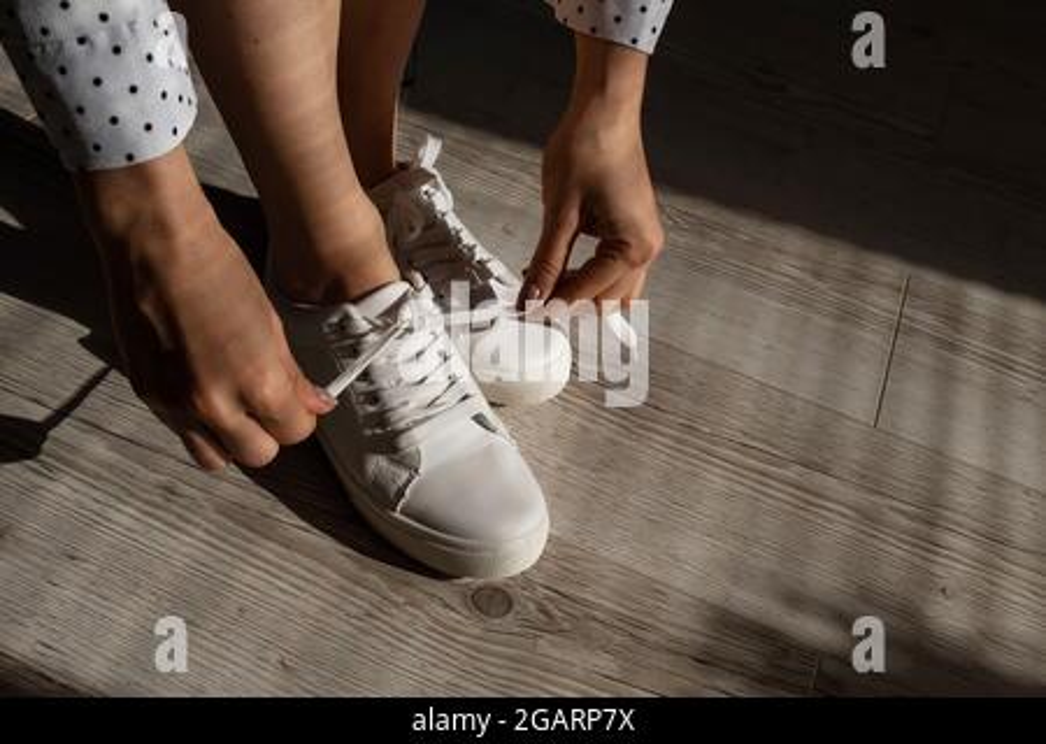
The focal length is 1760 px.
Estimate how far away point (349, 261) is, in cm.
91.5
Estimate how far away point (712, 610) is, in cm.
95.1
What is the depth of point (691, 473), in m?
1.01
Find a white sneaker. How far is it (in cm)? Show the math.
Pixel: (419, 435)
Endpoints: (333, 308), (510, 575)
Size in the image = sqrt((510 - 333)^2 + (575 - 308)^2) = 320 px
Real size ≈ 17.0 cm
Depth = focal length * real size / size in the image = 1760 * 17.0 / 320 = 93.5 cm
